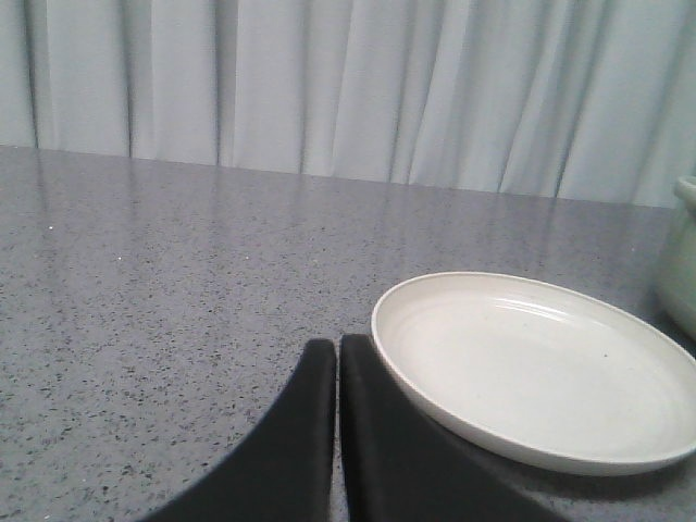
Prompt: Relative to the camera, is the surface at (202, 311) farther off than the surface at (573, 17)?
Response: no

Prompt: Relative to the camera, is the surface at (239, 394) farther off than the surface at (445, 496)?
Response: yes

Prompt: Relative to the camera, is the surface at (166, 298) farther off than the surface at (320, 51)?
Response: no

Prompt: The surface at (320, 51) and the surface at (573, 17): distance, in centimetres? Reply in plain English.
Response: Best guess: 32.8 centimetres.

